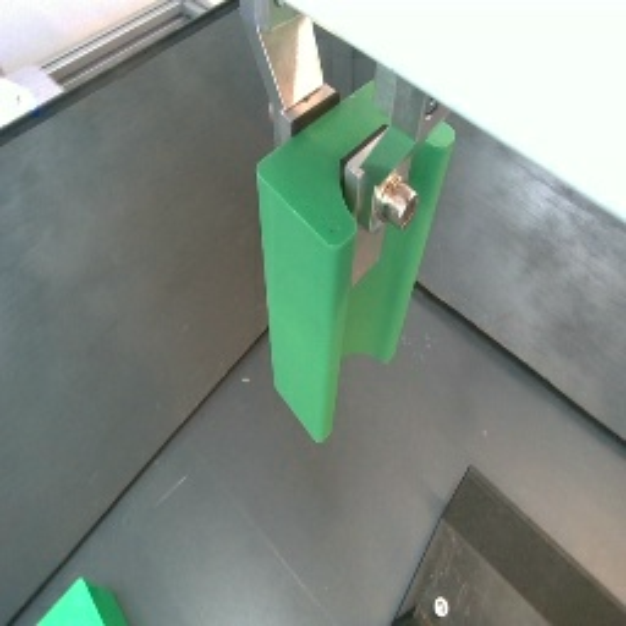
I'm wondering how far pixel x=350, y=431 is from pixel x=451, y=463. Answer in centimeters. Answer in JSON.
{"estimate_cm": 8.9}
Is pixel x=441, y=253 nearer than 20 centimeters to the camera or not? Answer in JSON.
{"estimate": false}
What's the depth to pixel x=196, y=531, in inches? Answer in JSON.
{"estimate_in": 12.1}
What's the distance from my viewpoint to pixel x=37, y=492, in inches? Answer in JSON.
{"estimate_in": 11.0}
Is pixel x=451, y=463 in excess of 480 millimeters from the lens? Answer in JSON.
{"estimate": false}
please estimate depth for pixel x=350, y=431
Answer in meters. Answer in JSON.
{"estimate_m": 0.347}
